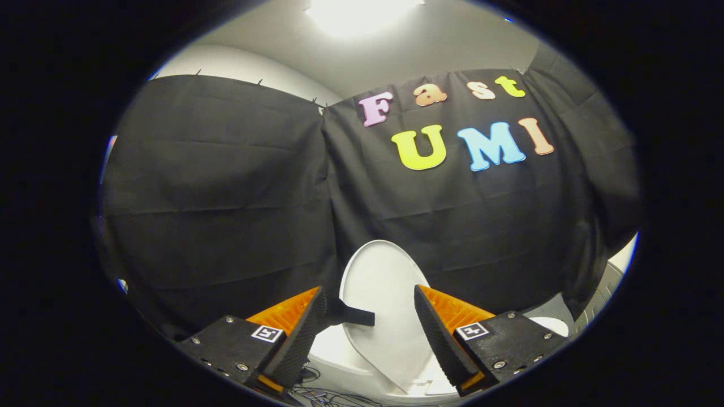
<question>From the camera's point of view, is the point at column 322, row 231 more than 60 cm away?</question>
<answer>yep</answer>
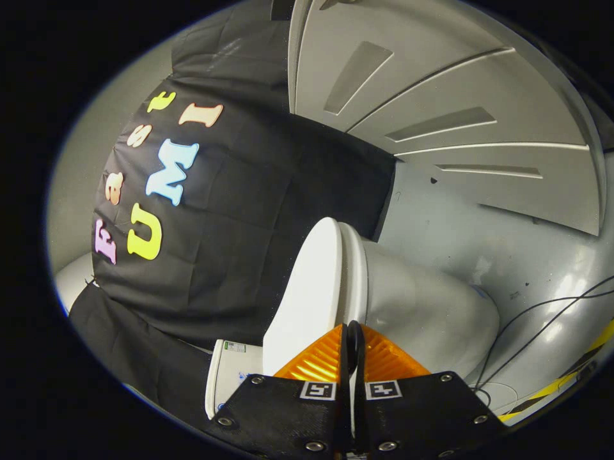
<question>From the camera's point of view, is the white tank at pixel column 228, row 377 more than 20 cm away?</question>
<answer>yep</answer>
